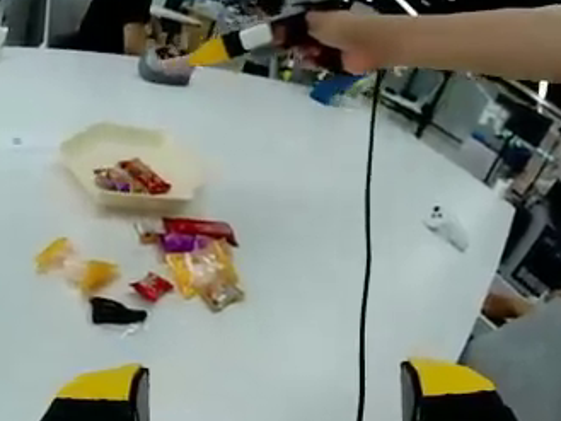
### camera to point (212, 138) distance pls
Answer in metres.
approx. 0.702 m

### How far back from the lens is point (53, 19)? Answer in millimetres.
approx. 1033 mm

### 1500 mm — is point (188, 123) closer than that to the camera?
yes

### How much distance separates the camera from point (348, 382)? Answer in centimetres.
approx. 33.2 cm

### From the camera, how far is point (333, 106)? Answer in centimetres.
approx. 158.4 cm

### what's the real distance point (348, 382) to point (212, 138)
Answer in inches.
approx. 20.8 in

